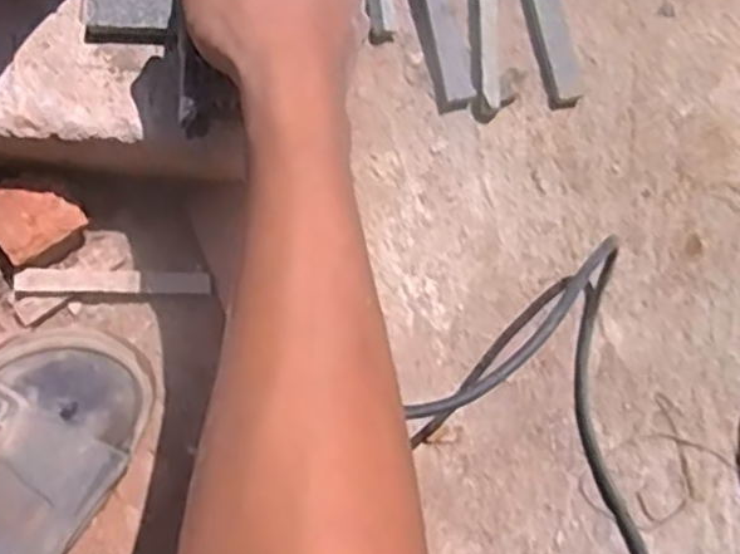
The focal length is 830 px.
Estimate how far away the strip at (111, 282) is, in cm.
52.2
